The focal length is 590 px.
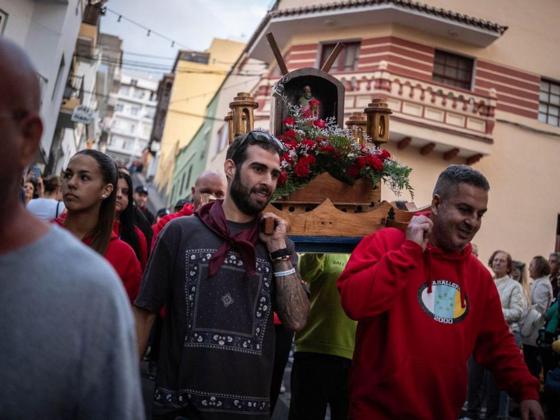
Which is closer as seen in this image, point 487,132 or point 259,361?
point 259,361

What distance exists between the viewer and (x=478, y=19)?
16086 mm

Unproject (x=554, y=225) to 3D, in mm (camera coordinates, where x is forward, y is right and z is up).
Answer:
(16820, 7812, -445)

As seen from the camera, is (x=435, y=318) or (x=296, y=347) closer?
(x=435, y=318)

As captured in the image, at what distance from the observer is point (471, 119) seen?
1601 centimetres

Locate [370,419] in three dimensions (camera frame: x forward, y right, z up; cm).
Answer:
(299, 46, -106)

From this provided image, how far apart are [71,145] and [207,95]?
9080 millimetres

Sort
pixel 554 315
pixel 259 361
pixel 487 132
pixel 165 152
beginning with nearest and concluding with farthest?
pixel 259 361 < pixel 554 315 < pixel 487 132 < pixel 165 152

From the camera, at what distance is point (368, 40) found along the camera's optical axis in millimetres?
16516

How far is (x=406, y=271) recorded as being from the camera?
2.99 metres

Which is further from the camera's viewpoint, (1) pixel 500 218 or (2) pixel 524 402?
(1) pixel 500 218

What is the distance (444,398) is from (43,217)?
4.59 meters

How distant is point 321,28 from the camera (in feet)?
56.1

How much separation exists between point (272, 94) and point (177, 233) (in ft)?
5.66

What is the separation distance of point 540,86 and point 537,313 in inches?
439

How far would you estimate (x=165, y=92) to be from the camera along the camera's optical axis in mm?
54988

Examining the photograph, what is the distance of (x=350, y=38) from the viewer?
16850 millimetres

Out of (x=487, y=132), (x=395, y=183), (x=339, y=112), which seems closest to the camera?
(x=395, y=183)

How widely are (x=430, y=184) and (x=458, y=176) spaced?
13612 millimetres

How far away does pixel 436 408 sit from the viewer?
3.01m

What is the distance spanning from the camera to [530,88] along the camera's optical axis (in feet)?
56.5

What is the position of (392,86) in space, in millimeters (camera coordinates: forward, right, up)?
(15385, 2914, 3205)

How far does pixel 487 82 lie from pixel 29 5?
42.3 feet
